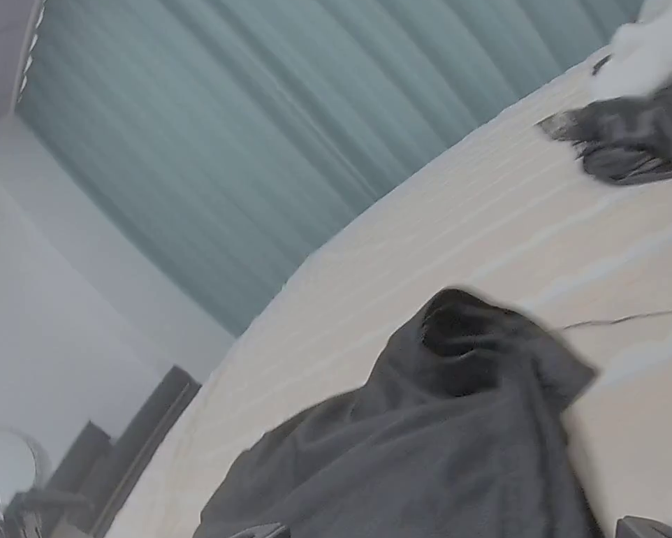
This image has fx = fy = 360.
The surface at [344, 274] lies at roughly 2.3 ft from the camera.
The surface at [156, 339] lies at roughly 8.0 ft from the camera.
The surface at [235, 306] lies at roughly 8.4 ft from the camera.
